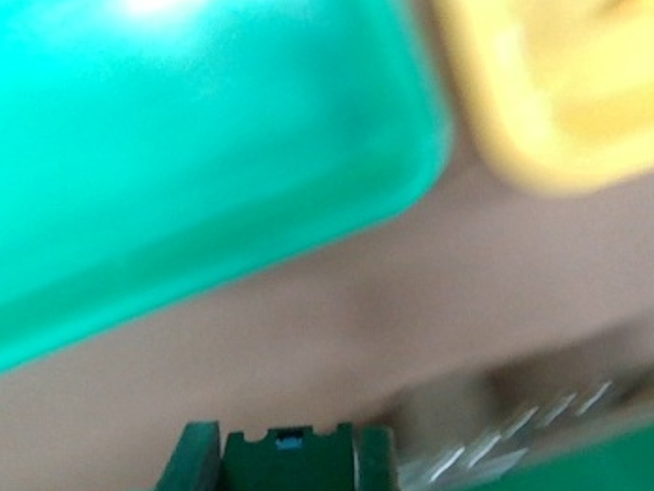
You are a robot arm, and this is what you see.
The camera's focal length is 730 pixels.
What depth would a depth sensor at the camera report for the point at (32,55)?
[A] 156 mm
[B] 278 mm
B

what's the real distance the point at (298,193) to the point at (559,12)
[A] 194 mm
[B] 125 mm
B

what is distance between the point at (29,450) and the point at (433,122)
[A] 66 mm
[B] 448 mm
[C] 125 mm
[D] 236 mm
D

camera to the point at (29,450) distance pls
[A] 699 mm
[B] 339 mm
B

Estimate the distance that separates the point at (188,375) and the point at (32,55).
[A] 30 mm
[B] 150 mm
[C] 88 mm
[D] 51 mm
B

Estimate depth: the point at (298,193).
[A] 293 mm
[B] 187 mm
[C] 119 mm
A

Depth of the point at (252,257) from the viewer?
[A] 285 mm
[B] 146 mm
A

